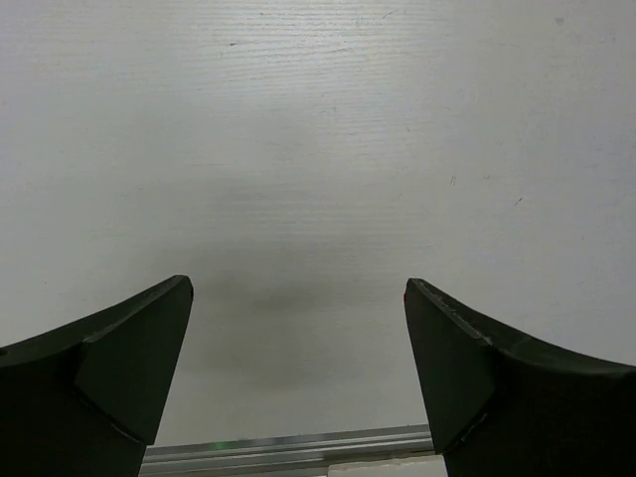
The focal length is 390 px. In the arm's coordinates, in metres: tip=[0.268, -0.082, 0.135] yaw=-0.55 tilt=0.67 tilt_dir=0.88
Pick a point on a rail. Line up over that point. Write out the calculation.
Rail: at (289, 448)
Where the gripper would land: (283, 227)
Gap right in the image: about 0.001 m
Gap up in the image: about -0.180 m
Image right, in the arm's axes = (cos(yaw), sin(yaw)) = (cos(-0.55), sin(-0.55)) = (0.853, -0.523)
Image up, in the arm's axes = (-sin(yaw), cos(yaw)) = (0.523, 0.853)
Move = gap right * image right + gap up * image up = 0.001 * (0.853, -0.523) + (-0.180) * (0.523, 0.853) = (-0.093, -0.154) m
Goal = tip + move = (0.268, -0.082) + (-0.093, -0.154) = (0.175, -0.236) m
Distance to move = sqrt((-0.093)^2 + (-0.154)^2) = 0.180 m
Lined up already (within 0.02 m)? 0.180 >= 0.02, so no
